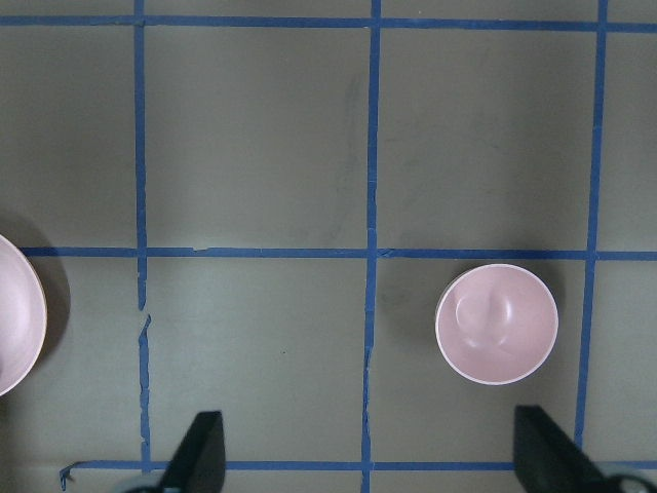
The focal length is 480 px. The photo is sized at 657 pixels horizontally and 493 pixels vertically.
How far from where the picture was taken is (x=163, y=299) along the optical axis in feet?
1.67

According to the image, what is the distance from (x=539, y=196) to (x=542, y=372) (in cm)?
19.2

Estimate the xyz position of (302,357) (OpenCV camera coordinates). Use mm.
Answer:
(-30, 118, 515)

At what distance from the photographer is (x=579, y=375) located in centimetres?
52.2

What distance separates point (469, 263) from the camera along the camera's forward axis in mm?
511

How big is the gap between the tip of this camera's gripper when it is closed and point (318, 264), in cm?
35.0

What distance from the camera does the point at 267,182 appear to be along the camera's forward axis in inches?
19.69

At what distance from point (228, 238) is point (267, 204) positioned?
55mm

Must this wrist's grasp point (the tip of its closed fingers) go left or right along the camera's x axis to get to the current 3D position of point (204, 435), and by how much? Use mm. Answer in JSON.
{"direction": "left", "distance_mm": 46}

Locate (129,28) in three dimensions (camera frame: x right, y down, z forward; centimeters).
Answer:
(-20.5, -22.5, 48.6)

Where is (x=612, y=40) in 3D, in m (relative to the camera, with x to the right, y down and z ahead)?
(0.294, -0.216, 0.493)

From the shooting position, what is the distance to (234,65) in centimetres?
49.1

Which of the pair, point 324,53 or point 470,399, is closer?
point 324,53

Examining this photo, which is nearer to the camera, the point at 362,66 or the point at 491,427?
the point at 362,66

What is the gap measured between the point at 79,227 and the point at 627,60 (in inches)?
23.63

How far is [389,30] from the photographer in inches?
19.29

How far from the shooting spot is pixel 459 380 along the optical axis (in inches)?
20.50

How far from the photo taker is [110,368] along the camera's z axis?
0.51m

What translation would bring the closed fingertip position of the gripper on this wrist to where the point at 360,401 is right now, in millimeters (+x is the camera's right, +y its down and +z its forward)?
(22, 109, 359)

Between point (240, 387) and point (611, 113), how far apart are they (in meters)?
0.49

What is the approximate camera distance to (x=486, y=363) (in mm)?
494

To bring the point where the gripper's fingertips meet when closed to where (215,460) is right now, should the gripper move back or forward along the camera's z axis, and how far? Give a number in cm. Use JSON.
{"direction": "back", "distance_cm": 2.6}

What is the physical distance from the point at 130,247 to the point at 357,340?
26.1cm

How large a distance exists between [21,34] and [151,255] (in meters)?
0.26
